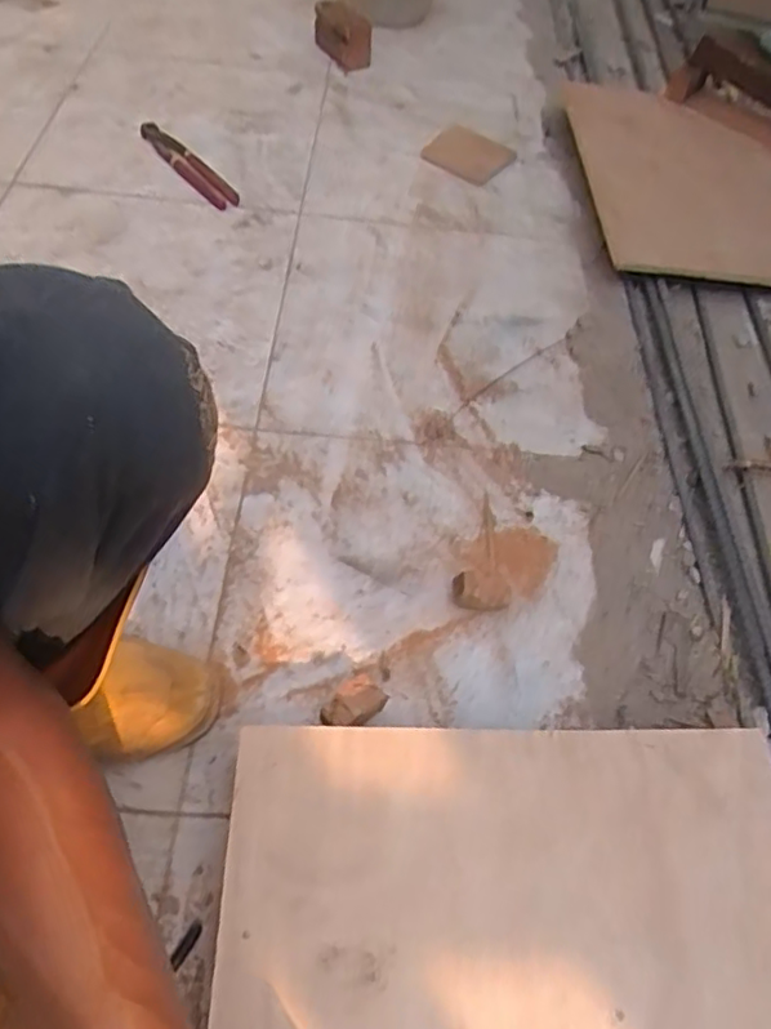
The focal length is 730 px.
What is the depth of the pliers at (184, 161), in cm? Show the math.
Edge pixels: (141, 124), (235, 207)
True size parallel to the image plane ≈ 18.2 cm
Apparent size = √((235 - 141)² + (207 - 124)²) = 125 px
Depth = focal length · true size / apparent size = 730 · 18.2 / 125 = 106.3 cm
